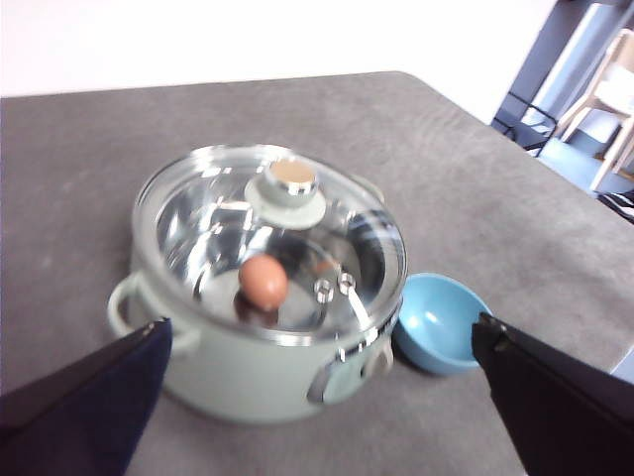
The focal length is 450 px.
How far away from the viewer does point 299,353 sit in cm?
32.7

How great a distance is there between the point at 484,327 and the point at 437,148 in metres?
0.827

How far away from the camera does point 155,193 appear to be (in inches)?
15.58

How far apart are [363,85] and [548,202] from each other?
1.593ft

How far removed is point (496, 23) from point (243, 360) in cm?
138.3

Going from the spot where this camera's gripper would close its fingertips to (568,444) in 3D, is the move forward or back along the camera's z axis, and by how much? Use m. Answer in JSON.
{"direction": "back", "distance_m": 0.040}

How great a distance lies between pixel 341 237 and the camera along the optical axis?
49.1 cm

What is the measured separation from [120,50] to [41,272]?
444mm

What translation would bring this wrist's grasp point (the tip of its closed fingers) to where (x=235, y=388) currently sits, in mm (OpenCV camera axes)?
(-69, 89, 215)

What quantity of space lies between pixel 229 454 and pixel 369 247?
0.229 m

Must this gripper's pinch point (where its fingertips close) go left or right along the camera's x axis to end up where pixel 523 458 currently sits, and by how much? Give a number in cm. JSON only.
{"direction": "right", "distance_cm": 4.8}

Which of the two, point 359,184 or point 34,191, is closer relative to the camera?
point 359,184

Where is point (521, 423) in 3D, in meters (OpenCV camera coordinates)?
(0.047, 0.045, 0.109)

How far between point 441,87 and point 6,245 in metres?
1.252

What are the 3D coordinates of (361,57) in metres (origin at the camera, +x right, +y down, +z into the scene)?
(0.089, -0.442, 1.098)

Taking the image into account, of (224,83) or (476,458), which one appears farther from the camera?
(224,83)

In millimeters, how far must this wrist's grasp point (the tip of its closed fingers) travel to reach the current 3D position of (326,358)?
217

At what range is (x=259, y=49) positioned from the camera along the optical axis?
90.8 centimetres

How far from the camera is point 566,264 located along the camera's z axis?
717 millimetres

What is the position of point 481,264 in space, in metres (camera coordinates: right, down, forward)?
(0.232, 0.038, 0.663)

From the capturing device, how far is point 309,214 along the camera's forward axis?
1.229 ft

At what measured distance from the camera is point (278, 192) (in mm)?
361

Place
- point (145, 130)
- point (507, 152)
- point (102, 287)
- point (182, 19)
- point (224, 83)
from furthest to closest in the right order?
point (507, 152) → point (224, 83) → point (182, 19) → point (145, 130) → point (102, 287)

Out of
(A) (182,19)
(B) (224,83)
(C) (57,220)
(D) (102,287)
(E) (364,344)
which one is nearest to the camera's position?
(E) (364,344)

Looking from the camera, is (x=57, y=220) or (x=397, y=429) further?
(x=57, y=220)

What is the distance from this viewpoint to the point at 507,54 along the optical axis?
151.6cm

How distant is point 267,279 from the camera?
428 millimetres
